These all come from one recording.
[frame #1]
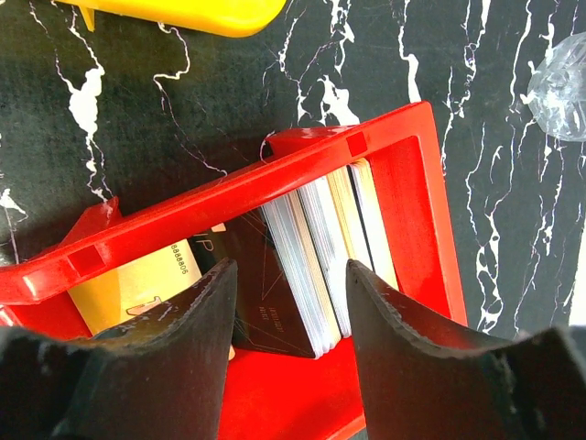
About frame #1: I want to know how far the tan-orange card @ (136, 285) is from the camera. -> 15.4 cm
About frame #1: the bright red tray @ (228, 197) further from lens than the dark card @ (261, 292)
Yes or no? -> no
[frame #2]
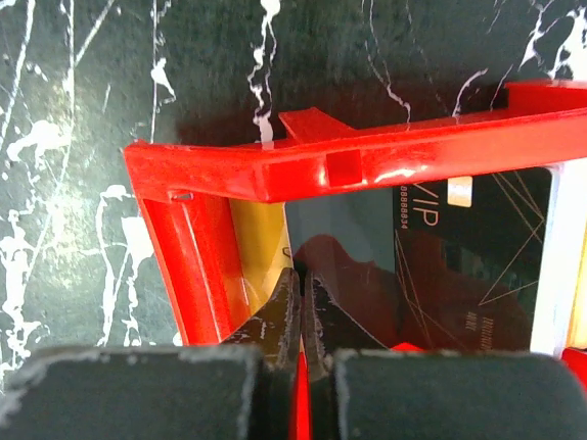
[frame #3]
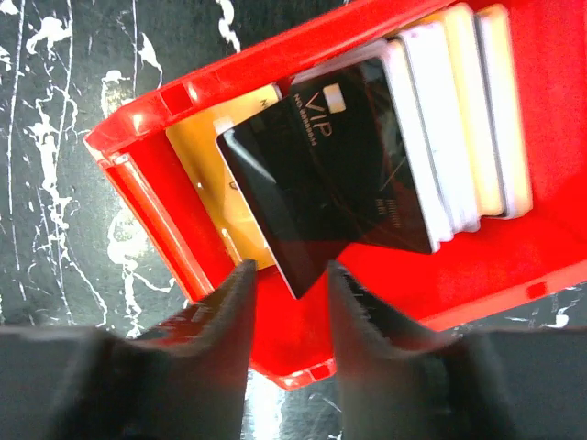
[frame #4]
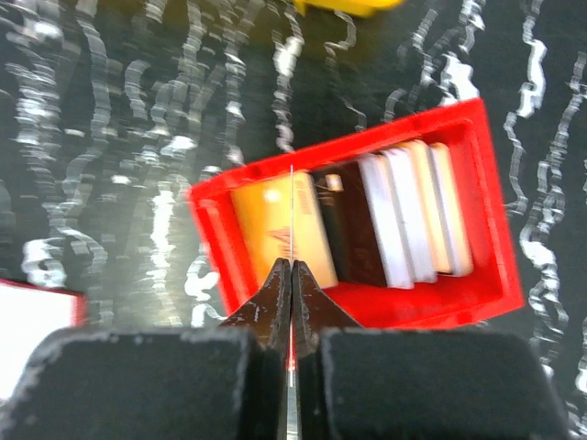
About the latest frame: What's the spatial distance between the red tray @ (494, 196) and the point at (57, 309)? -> 32.8 cm
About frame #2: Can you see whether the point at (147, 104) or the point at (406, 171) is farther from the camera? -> the point at (147, 104)
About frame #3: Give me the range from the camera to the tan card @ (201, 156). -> 16.7 cm
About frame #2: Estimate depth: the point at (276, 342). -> 8.0 cm
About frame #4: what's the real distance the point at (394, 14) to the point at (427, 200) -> 13.7 cm
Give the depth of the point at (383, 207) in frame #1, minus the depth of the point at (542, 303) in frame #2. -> 4.9 cm
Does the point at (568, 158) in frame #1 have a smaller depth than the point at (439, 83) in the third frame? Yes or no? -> no
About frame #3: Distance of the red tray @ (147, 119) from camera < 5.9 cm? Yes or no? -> no
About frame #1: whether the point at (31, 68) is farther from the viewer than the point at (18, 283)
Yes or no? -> yes
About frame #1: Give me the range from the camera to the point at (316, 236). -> 14.9 cm
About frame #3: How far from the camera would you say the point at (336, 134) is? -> 15.5 cm
